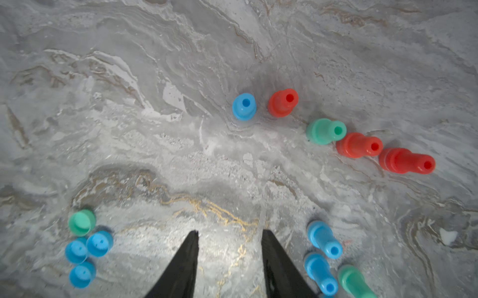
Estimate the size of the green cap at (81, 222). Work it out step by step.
True size ~ 2.6 cm
Opposite edges: (77, 212), (87, 233)
Apparent size = sqrt((87 - 77)**2 + (233 - 212)**2) = 23 px
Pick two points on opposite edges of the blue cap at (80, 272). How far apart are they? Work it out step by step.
True size ~ 2.5 cm
Opposite edges: (75, 267), (90, 282)
Apparent size = sqrt((90 - 75)**2 + (282 - 267)**2) = 21 px
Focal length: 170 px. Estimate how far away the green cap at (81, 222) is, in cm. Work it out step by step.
Depth = focal length * true size / apparent size = 170 * 2.6 / 23 = 19.2 cm
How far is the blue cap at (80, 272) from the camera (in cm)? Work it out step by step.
Depth = focal length * true size / apparent size = 170 * 2.5 / 21 = 20.2 cm
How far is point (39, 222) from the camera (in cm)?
19.6
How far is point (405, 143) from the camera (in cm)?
19.5
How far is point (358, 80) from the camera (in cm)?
19.2
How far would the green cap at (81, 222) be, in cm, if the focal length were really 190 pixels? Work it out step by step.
Depth = focal length * true size / apparent size = 190 * 2.6 / 23 = 21.5 cm
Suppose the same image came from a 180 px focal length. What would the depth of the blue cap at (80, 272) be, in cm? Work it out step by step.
Depth = focal length * true size / apparent size = 180 * 2.5 / 21 = 21.4 cm
